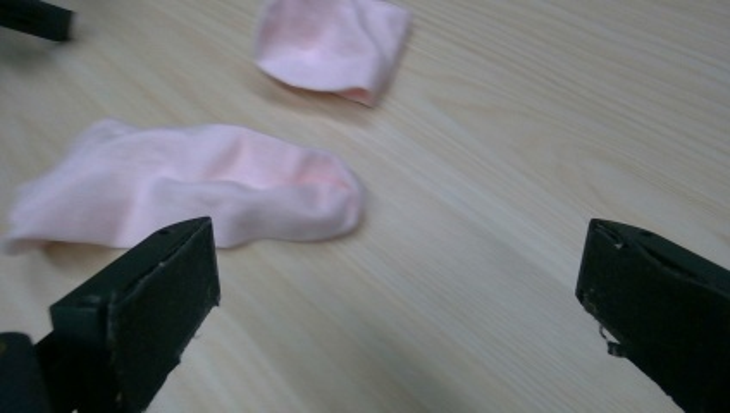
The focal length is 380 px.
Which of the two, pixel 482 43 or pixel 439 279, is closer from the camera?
pixel 439 279

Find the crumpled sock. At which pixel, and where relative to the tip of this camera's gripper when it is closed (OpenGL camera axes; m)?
(333, 42), offset (-0.028, 0.107, -0.116)

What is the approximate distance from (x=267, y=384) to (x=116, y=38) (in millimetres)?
264

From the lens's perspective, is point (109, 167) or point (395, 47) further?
point (395, 47)

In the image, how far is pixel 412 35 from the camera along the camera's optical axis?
0.833 ft

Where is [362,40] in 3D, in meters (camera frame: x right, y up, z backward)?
(-0.001, 0.097, -0.219)

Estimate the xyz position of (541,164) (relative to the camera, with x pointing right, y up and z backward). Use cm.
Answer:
(9.6, 2.3, -20.2)

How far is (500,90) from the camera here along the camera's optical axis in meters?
0.23

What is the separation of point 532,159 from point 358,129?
0.10m

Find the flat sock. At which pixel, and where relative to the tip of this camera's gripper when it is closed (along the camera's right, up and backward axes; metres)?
[190, 197], offset (-0.097, 0.011, -0.077)

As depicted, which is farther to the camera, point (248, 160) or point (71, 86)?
point (71, 86)

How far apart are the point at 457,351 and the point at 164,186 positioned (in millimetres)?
163

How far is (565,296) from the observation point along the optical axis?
0.17m

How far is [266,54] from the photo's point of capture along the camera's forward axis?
222 mm

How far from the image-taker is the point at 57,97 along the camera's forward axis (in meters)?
0.24

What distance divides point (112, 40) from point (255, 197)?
0.615ft

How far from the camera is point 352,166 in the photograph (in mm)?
206

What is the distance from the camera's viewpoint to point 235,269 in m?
0.18

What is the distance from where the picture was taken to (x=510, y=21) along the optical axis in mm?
257
